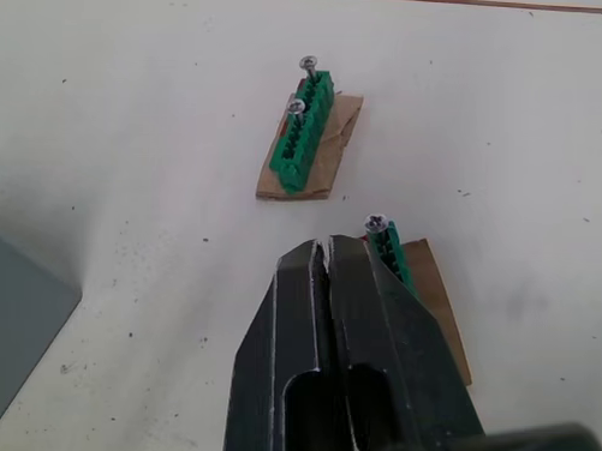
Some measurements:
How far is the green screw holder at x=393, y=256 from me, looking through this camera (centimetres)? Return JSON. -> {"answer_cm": 13.1}
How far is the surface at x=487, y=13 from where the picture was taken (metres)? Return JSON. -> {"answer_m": 0.188}
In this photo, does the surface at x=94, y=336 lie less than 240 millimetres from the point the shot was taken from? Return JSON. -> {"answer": true}
